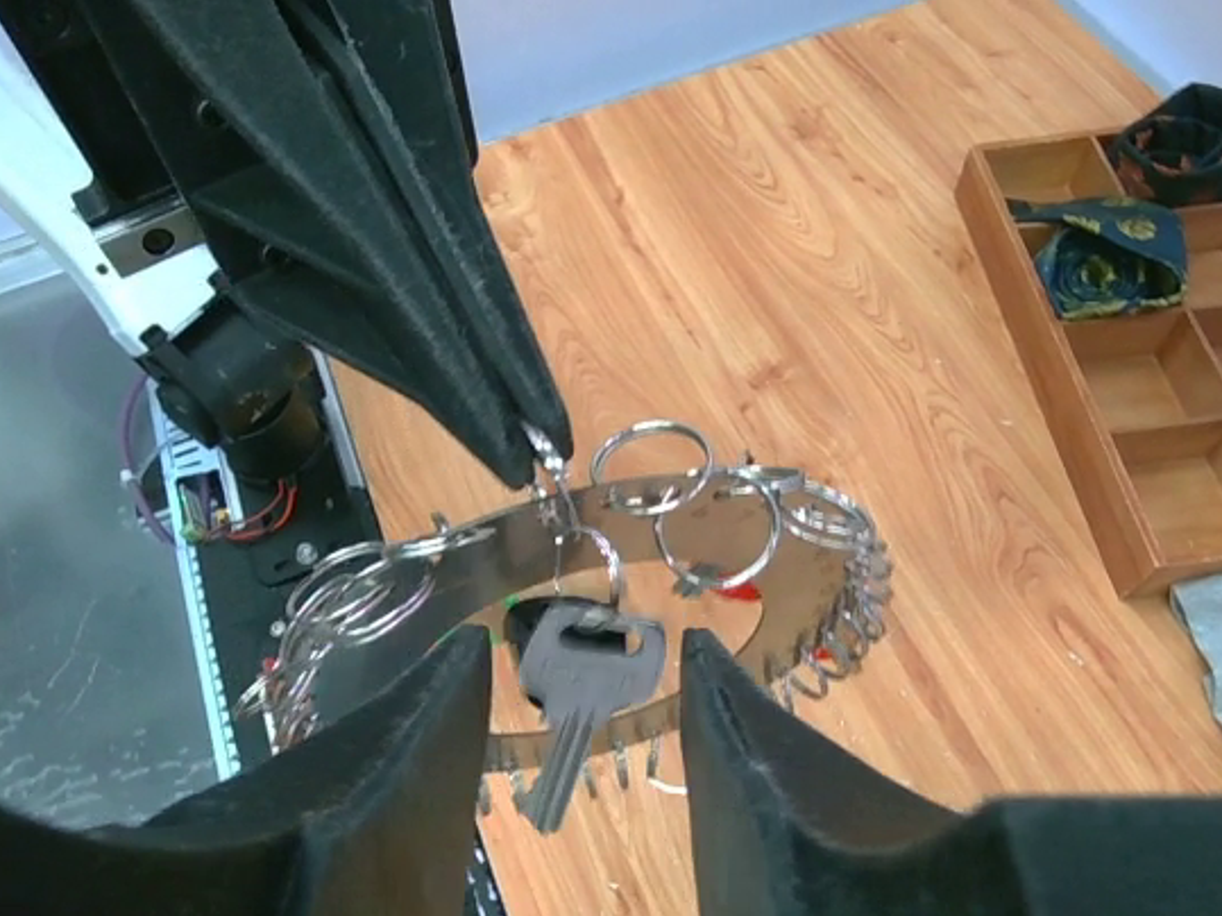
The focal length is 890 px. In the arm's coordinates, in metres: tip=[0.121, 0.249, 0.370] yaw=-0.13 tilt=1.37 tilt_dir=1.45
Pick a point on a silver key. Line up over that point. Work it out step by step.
Silver key: pixel (586, 681)
Where the gripper would land: (587, 669)
Offset right in the picture ~ -0.001 m
Offset up in the picture ~ -0.001 m
Picture right, in the arm's axes = (cos(yaw), sin(yaw)) = (cos(-0.13), sin(-0.13)) = (0.992, -0.130)
Picture up, in the arm's axes = (-sin(yaw), cos(yaw)) = (0.130, 0.992)
Move = offset right * picture right + offset up * picture up = -0.001 * (0.992, -0.130) + (-0.001) * (0.130, 0.992) = (-0.001, -0.001) m
New position = tip + move = (0.121, 0.249) + (-0.001, -0.001) = (0.120, 0.248) m
Distance to move = sqrt((-0.001)**2 + (-0.001)**2) = 0.001 m
Already lined up (within 0.02 m)? 0.001 < 0.02, so yes
